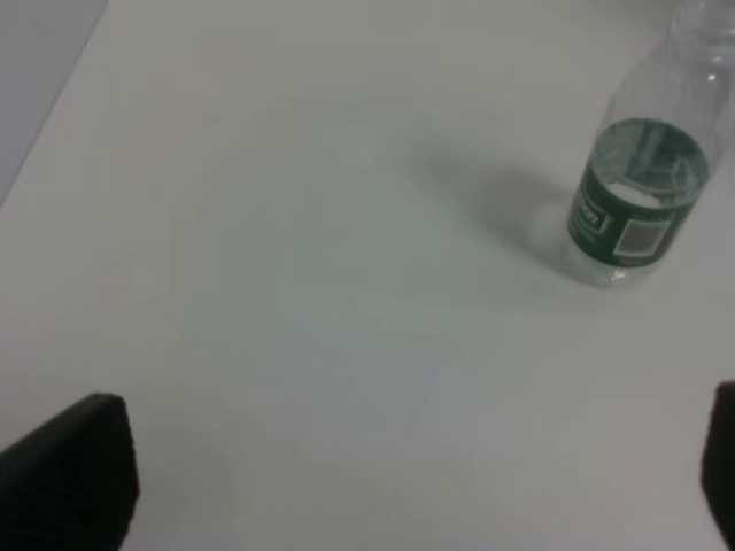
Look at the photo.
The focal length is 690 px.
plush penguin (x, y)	no plush penguin in view
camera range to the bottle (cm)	35.2
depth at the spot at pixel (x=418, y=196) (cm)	48.7
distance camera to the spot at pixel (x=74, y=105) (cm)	55.1
